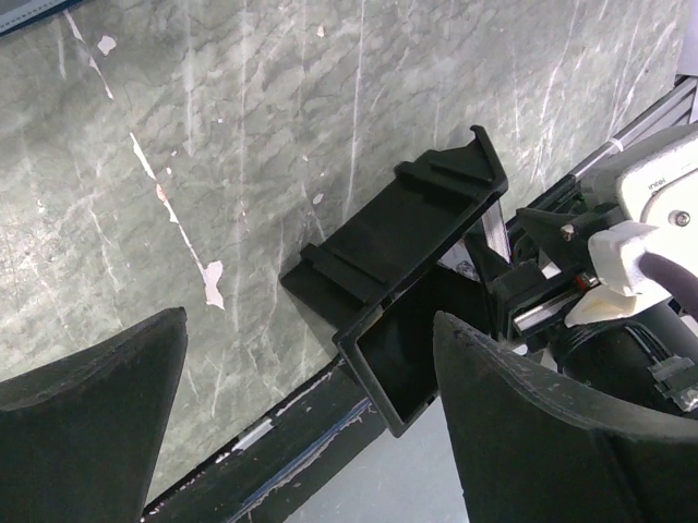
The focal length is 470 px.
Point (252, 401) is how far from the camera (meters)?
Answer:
0.329 meters
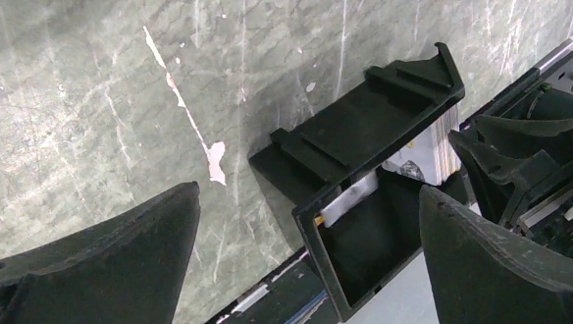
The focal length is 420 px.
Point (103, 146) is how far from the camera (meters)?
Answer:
0.238 meters
